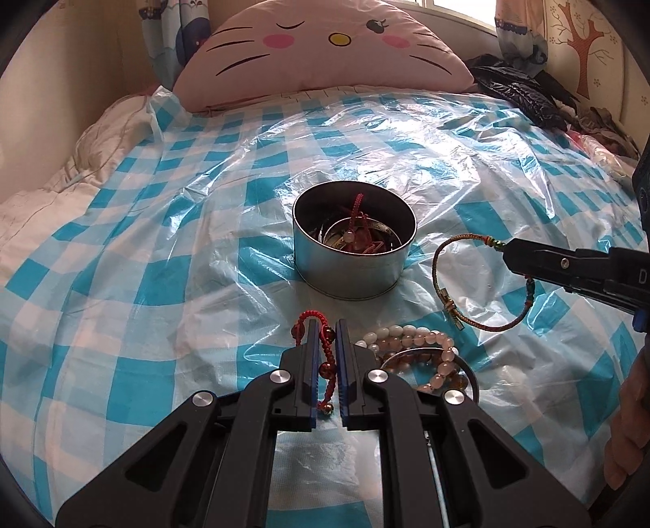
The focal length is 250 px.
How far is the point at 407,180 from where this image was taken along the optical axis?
288 millimetres

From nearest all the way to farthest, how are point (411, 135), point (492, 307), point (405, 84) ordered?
point (492, 307) → point (411, 135) → point (405, 84)

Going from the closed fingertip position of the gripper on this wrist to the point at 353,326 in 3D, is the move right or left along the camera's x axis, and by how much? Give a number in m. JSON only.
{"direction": "right", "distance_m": 0.022}

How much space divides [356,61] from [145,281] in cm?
83.4

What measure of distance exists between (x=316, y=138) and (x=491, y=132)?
0.410m

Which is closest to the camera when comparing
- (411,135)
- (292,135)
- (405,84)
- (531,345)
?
(531,345)

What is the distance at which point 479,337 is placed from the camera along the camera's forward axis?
14.7 cm

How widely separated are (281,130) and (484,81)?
85.7 cm

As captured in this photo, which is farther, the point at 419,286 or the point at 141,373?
the point at 419,286

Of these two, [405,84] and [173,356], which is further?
[405,84]

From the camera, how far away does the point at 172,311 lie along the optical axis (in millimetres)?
183

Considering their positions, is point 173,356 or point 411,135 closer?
point 173,356

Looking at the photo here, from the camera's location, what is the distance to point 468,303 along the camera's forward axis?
0.573 ft

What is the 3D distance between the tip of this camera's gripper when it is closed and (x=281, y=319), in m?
0.053

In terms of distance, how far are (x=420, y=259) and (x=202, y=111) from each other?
0.819 meters

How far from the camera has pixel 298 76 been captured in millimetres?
642

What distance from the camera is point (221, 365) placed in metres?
0.137

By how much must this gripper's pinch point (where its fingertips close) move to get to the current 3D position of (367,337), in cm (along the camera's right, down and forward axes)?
(3.0, 1.4, 3.1)

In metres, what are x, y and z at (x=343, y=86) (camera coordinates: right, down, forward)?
(0.067, -0.580, 0.665)

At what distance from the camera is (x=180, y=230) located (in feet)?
0.825

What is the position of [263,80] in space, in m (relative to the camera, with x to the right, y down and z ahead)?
(-0.189, -0.590, 0.626)

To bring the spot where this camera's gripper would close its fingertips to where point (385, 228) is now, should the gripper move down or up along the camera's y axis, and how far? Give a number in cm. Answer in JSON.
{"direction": "up", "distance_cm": 6.6}

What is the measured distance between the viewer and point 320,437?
11.0cm

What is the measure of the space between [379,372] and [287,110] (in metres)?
0.718

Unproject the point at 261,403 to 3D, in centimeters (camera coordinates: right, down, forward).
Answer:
(-1.8, 4.1, 6.4)

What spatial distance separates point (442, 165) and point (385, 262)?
0.229m

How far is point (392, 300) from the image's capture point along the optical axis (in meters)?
0.188
